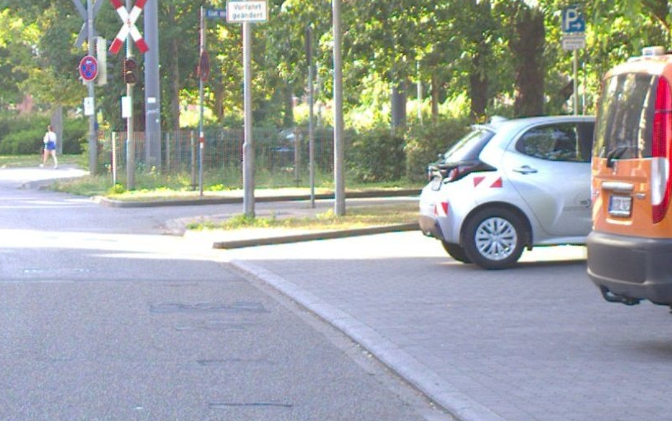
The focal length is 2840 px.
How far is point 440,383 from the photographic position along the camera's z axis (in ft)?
56.1

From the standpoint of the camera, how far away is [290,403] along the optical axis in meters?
16.2

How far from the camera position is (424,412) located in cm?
1578

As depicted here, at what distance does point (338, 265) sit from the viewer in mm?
30009

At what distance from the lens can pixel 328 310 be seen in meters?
24.2

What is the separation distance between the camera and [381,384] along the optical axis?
57.0 feet

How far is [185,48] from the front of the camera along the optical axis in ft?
235

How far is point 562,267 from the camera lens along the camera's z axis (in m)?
27.8

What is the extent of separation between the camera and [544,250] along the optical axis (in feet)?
92.6
